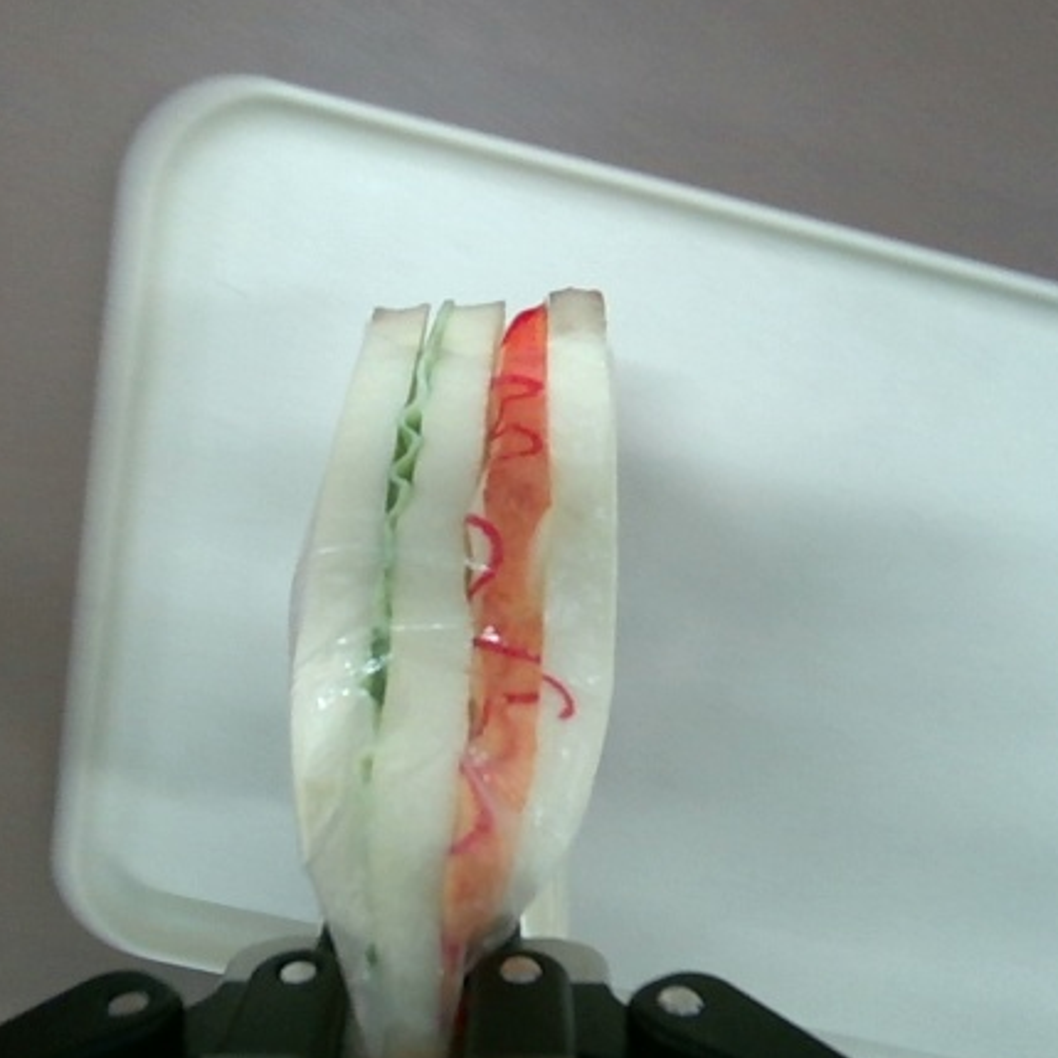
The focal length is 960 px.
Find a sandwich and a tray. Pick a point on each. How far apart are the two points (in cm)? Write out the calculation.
Sandwich: at (467, 625), depth ≈ 12.3 cm
Tray: at (898, 676), depth ≈ 29.2 cm
Difference in the image plane ≈ 12.6 cm
Depth difference = 29.2 − 12.3 = 16.9 cm
Straight-line distance = √(difference in the image plane² + depth difference²) = √(12.6² + 16.9²) = 21.1 cm
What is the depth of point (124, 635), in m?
0.29
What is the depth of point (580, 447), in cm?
13.8
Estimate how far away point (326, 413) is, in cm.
27.0
